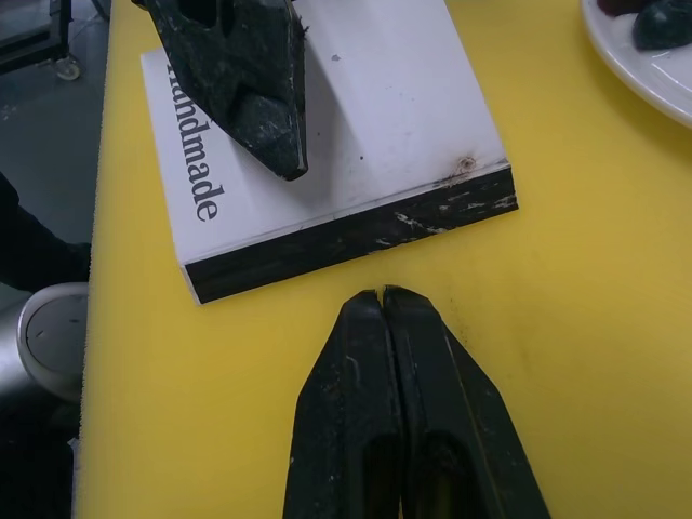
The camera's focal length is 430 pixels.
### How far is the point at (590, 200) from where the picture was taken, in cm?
Estimated at 10.4 cm.

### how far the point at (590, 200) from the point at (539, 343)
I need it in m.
Just about 0.040 m.

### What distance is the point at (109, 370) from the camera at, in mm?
106 mm or so.

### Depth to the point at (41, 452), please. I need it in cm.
Approximately 11.1 cm.

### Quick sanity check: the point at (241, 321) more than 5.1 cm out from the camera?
yes

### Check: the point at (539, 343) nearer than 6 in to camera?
yes

